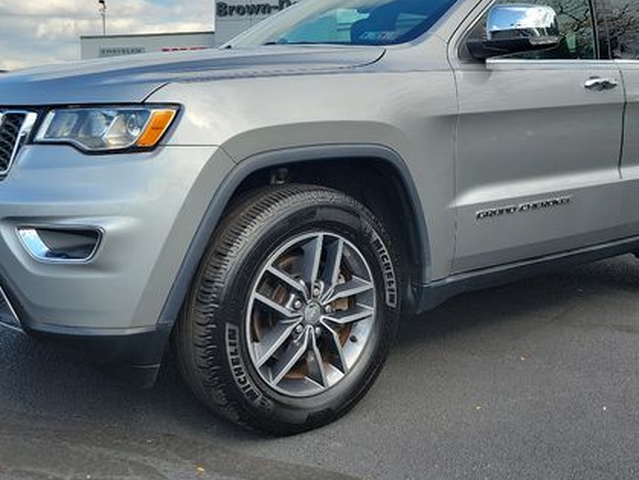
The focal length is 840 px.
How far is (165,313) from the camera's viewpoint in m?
2.67

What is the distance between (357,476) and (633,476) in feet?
2.97

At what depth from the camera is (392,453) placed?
2.94m

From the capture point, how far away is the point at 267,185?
300 centimetres

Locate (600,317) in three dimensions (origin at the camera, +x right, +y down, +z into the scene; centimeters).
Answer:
(156, 43, 469)

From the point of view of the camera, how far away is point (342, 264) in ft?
10.4

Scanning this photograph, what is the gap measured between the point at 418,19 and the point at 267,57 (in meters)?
0.87

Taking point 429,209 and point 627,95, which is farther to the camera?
point 627,95

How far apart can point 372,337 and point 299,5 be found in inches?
82.8

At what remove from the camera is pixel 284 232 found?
2876 millimetres

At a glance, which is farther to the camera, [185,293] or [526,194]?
[526,194]

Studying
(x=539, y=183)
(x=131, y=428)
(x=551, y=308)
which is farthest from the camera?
(x=551, y=308)

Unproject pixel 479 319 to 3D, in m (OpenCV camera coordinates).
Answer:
(0.87, 0.43, 4.60)

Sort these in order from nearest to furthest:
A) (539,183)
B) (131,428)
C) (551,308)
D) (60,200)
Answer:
1. (60,200)
2. (131,428)
3. (539,183)
4. (551,308)

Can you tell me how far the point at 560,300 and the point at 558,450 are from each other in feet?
7.15

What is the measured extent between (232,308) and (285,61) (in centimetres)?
91

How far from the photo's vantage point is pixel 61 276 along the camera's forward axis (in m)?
2.59

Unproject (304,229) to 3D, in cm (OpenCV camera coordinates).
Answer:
(-5, -4, 295)

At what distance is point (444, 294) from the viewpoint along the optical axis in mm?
3480

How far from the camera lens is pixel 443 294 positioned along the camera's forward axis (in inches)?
137

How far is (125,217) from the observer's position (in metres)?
2.53

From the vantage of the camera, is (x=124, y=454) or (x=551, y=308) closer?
(x=124, y=454)

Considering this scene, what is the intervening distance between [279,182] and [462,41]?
1.02 meters
